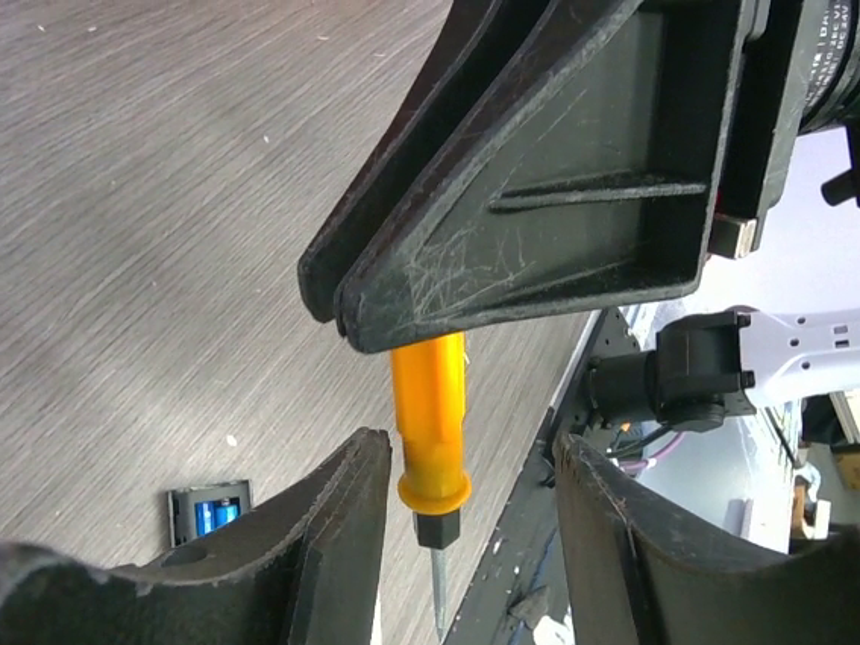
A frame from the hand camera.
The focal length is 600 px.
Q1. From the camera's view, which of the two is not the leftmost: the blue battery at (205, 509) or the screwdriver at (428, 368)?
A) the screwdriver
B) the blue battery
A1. A)

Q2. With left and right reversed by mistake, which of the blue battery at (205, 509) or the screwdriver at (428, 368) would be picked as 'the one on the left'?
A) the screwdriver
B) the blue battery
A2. A)

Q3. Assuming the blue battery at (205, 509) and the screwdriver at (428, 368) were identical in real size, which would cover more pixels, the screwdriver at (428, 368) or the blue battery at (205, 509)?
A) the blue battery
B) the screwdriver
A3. B)

